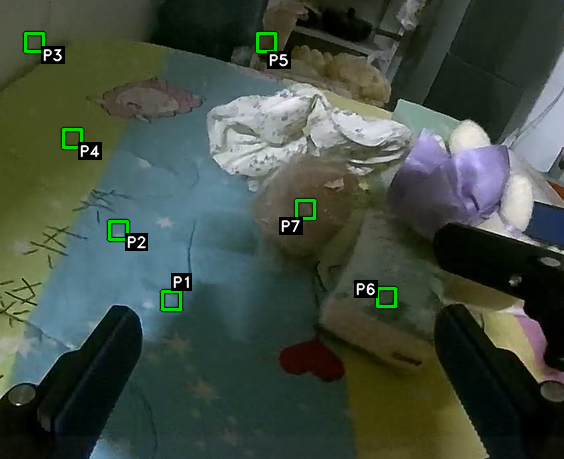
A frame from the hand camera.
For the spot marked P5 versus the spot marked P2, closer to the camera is the spot marked P2.
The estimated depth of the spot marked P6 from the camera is 6 inches.
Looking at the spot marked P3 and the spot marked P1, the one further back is the spot marked P3.
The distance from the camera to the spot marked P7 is 7 inches.
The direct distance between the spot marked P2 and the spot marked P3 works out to 10 inches.
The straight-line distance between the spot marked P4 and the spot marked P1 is 5 inches.
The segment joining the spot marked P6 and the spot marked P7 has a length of 2 inches.
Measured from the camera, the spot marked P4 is 9 inches away.
